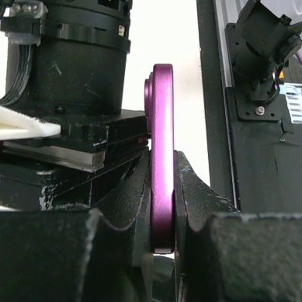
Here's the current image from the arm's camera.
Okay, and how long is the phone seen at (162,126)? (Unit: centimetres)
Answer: 6.9 cm
